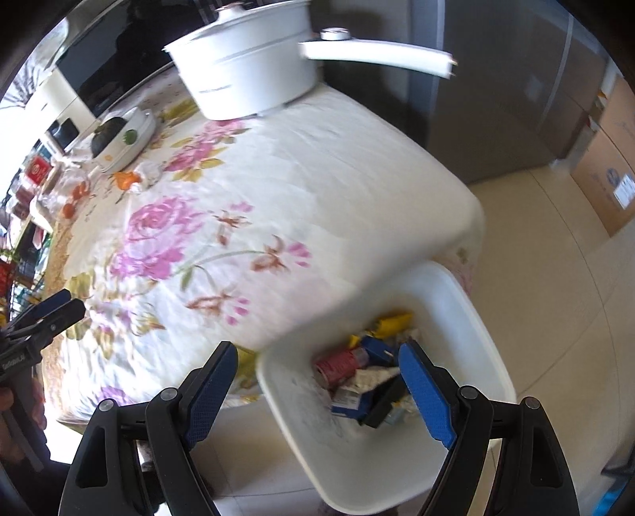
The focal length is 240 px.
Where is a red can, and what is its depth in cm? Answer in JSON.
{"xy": [338, 366], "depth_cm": 36.6}
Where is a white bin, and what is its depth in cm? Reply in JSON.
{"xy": [362, 470], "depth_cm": 25.5}
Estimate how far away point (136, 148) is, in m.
0.332
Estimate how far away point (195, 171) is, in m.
0.285
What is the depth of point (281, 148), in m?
0.270
